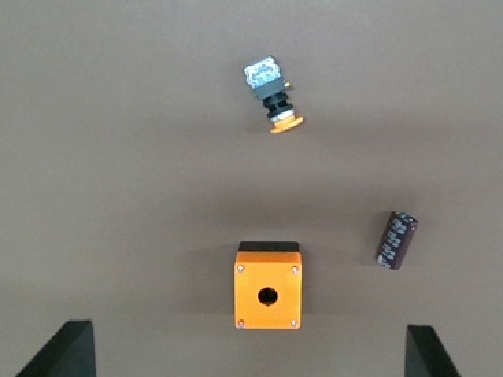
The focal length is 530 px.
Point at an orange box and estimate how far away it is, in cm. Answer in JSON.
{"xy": [266, 265], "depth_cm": 57.0}
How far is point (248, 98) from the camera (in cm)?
59.3
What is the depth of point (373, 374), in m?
0.666
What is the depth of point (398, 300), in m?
0.645
